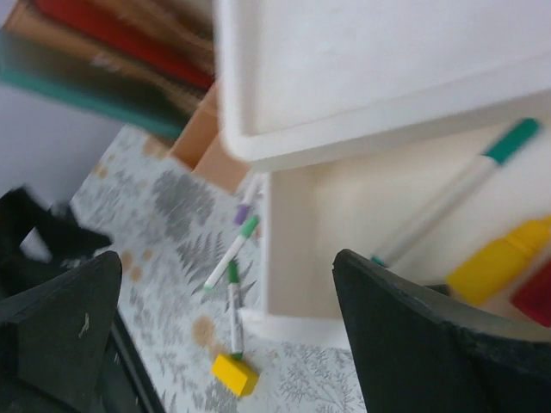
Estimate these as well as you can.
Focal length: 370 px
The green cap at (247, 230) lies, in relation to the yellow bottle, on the left side of it in the image.
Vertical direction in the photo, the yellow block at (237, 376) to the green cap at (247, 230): up.
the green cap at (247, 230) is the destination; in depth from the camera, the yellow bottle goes farther
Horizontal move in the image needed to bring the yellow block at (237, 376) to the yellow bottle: right.
